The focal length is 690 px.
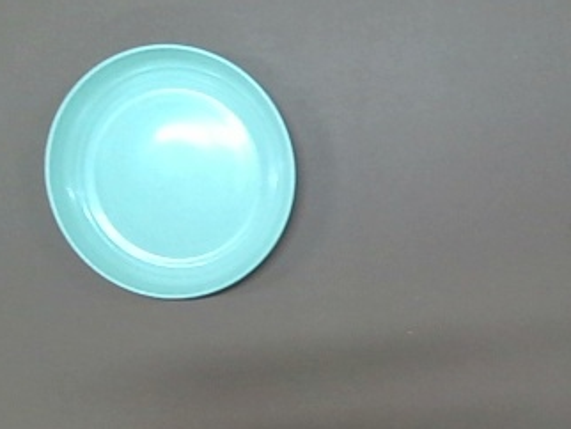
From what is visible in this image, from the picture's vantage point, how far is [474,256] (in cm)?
56.4

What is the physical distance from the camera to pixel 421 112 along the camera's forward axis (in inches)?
22.24

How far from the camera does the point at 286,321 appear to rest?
575 millimetres

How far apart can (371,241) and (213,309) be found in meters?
0.144

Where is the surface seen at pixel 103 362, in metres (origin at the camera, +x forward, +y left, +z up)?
(0.586, 0.155, -0.127)

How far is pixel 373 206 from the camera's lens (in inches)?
22.40

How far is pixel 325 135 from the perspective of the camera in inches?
22.46

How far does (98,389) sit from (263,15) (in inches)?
13.38

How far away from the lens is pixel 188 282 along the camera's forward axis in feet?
1.852

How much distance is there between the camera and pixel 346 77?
0.568m

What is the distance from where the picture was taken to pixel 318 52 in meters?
0.569

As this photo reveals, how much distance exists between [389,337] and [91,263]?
253 mm

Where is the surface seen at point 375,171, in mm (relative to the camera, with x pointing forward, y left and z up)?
(568, -74, 35)

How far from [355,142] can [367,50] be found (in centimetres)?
7.3

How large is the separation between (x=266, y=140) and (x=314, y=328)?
15.9 cm

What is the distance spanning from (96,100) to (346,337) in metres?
0.279

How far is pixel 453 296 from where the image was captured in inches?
22.29

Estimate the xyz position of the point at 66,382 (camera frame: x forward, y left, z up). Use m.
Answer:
(0.588, 0.188, -0.145)
